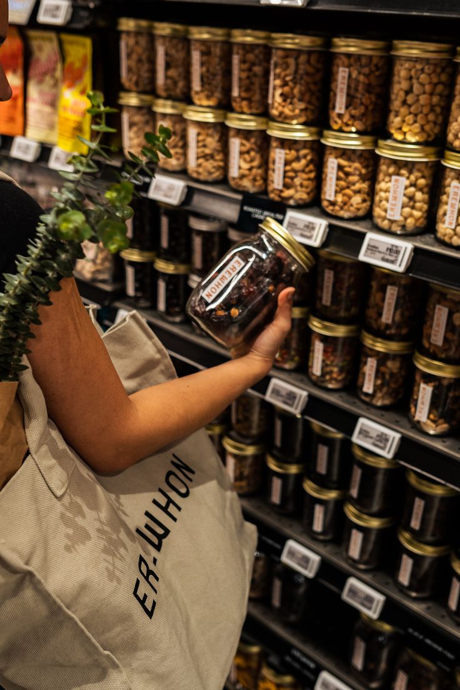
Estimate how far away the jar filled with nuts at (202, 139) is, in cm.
156.4
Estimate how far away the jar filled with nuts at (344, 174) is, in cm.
133.1
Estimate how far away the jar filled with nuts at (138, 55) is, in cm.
165.4
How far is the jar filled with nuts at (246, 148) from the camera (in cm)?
148.1
